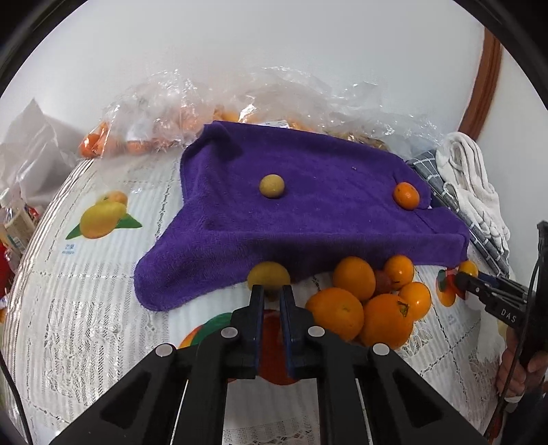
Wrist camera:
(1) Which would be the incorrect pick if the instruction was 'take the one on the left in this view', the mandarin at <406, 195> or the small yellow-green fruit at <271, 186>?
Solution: the mandarin
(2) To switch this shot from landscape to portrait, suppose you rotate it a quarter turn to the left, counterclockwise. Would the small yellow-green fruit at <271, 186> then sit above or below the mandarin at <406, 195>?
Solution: below
